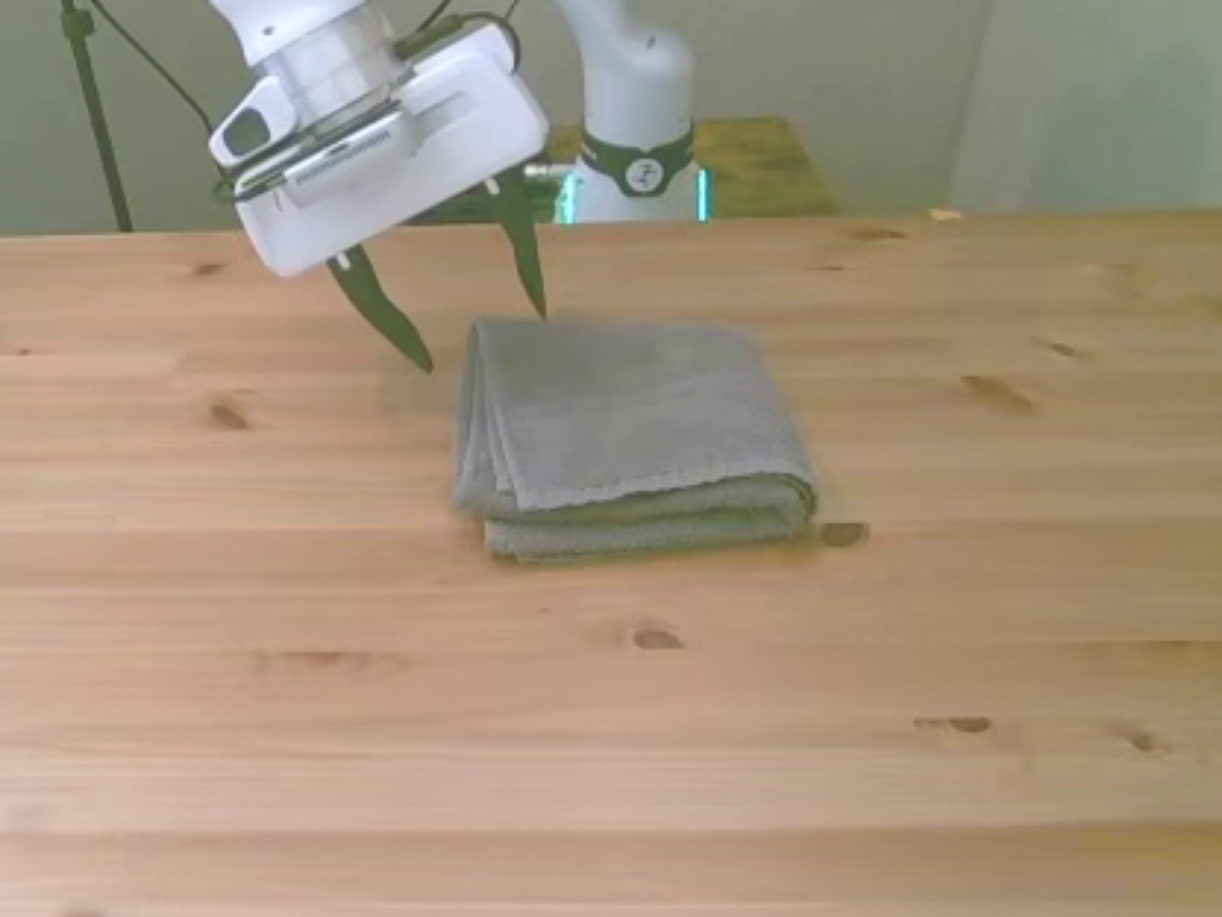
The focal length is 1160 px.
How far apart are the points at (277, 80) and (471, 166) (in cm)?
12.6
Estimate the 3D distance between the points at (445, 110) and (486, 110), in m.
0.025
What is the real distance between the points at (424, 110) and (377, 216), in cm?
7.3
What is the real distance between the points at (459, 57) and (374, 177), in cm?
9.1
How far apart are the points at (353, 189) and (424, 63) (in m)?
0.089
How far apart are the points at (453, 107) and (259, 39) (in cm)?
12.0
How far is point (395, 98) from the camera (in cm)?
69.5
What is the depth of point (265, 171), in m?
0.713
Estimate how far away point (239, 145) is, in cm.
70.2
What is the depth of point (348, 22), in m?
0.669
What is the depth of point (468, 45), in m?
0.686
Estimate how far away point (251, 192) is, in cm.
72.3
